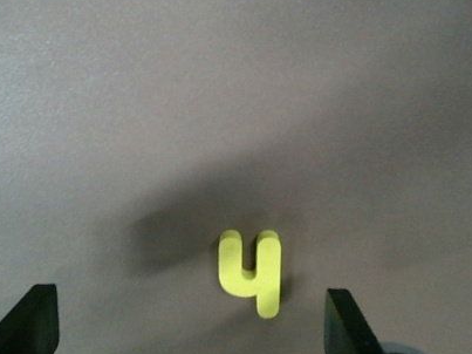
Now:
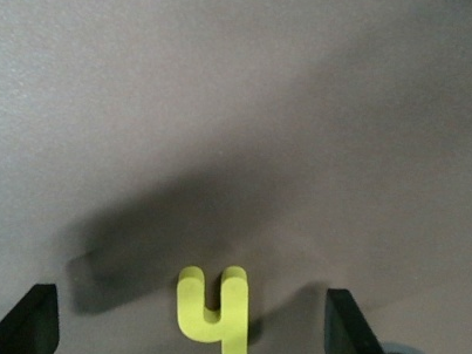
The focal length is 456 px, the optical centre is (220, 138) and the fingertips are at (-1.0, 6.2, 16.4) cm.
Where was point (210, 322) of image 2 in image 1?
[247, 279]
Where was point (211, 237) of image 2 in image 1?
[248, 205]
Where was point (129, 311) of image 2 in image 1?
[175, 270]
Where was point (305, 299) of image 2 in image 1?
[331, 261]
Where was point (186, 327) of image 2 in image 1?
[226, 283]
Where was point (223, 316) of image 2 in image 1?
[259, 273]
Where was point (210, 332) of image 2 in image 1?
[247, 287]
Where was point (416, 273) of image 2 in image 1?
[430, 239]
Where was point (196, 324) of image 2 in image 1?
[234, 280]
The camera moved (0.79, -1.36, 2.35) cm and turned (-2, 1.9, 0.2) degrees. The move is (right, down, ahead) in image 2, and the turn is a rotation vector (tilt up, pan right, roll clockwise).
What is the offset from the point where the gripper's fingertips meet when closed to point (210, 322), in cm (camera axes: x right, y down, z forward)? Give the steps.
Match in image 1: (247, 279)
Lens distortion: small
Without the rotation = (247, 279) rotated by (2, -1.9, -0.2) degrees = (232, 261)
Shift in y = 261 - 322 = -61 px
Pixels from centre = 261 - 138 = 123 px
Depth = (focal length * move down - pixels from centre * move ahead) / shift = (456 * (-1.36) - 123 * 2.35) / (-61) = (-620.16 - 289.05) / (-61) = -909.21 / (-61) = 14.9 cm
Right of the camera = (x - centre x) * depth / focal length = (210 - 220) * 14.9 / 456 = -0.3 cm
Down from the camera = (y - centre y) * depth / focal length = (322 - 138) * 14.9 / 456 = 6.0 cm
From the fingertips = (right, down, depth) - fingertips = (-0.3, 6.0, 14.9) - (-1.0, 6.2, 16.4) = (0.7, -0.2, -1.5) cm
If I closed now, would that point be between the fingertips? yes
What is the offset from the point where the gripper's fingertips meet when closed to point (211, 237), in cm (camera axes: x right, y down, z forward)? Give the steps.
Match in image 1: (248, 205)
Lens distortion: small
Without the rotation = (248, 205) rotated by (2, -1.9, -0.2) degrees = (233, 189)
Shift in y = 189 - 237 = -48 px
Pixels from centre = 189 - 138 = 51 px
Depth = (focal length * move down - pixels from centre * move ahead) / shift = (456 * (-1.36) - 51 * 2.35) / (-48) = (-620.16 - 119.85) / (-48) = -740.01 / (-48) = 15.4 cm
Right of the camera = (x - centre x) * depth / focal length = (211 - 220) * 15.4 / 456 = -0.3 cm
Down from the camera = (y - centre y) * depth / focal length = (237 - 138) * 15.4 / 456 = 3.3 cm
From the fingertips = (right, down, depth) - fingertips = (-0.3, 3.3, 15.4) - (-1.0, 6.2, 16.4) = (0.7, -2.9, -1.0) cm
If I closed now, would that point be between the fingertips? no
